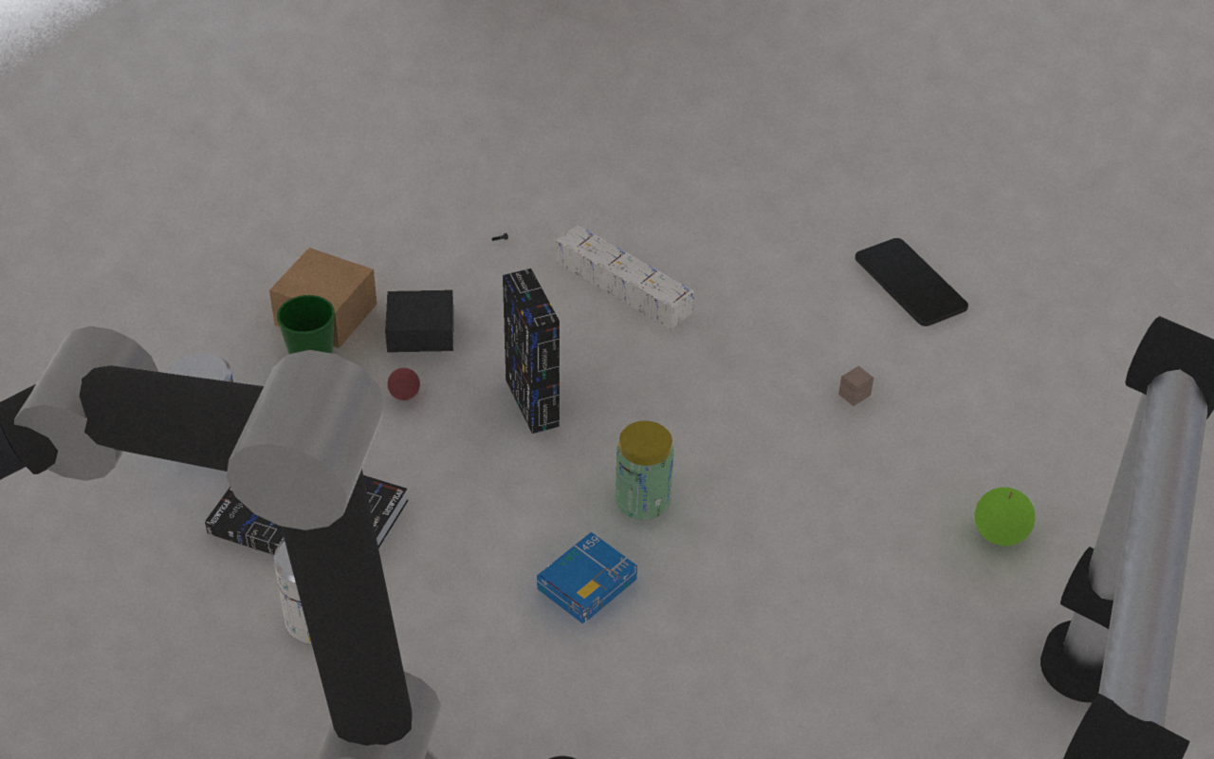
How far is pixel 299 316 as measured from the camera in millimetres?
2151

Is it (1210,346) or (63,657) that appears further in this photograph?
(63,657)

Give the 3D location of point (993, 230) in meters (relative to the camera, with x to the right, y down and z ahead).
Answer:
(0.528, -0.204, 2.383)

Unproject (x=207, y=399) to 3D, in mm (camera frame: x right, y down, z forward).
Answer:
(-322, 16, 1404)

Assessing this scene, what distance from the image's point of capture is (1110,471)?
6.779 ft

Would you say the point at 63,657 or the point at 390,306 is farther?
the point at 390,306

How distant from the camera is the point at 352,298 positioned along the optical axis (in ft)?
7.150

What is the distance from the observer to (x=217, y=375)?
1.996 m

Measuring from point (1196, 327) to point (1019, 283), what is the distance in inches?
9.08

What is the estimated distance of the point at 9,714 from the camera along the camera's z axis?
5.882 ft

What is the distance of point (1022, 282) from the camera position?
2.306 m

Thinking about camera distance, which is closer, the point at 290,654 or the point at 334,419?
the point at 334,419

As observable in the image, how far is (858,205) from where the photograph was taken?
7.925 feet

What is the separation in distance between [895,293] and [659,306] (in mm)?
315

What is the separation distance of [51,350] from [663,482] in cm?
80.3

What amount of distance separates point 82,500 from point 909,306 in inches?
41.33

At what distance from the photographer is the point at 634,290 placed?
2.232 m
